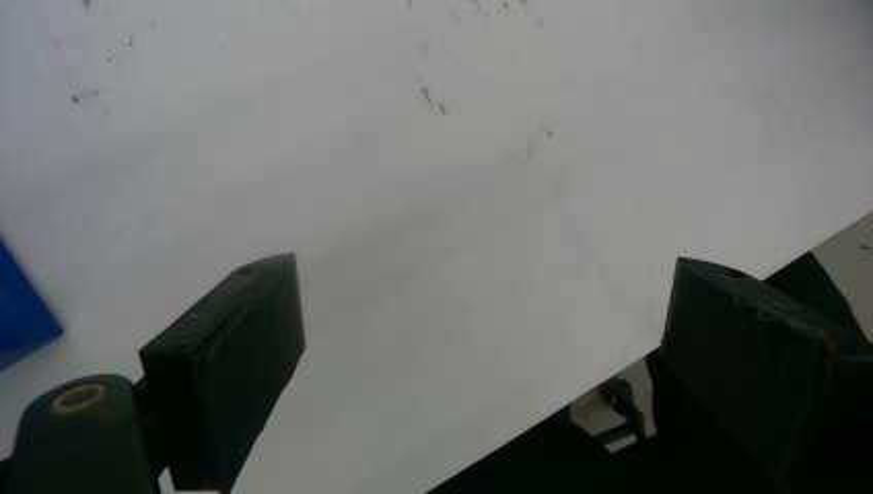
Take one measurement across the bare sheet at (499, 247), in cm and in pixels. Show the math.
Actual size ≈ 37.9 cm
Edge pixels: (11, 247), (810, 247)
Size in the image = 810 − 11 = 799 px
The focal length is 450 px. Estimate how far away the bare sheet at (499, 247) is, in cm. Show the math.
Distance from the camera = focal length × actual size ÷ size in the image = 450 × 37.9 ÷ 799 = 21.3 cm
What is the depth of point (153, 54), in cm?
18.6
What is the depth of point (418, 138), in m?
0.20
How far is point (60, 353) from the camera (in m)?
0.18
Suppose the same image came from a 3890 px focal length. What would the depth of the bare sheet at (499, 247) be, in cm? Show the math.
Distance from the camera = focal length × actual size ÷ size in the image = 3890 × 37.9 ÷ 799 = 184.5 cm
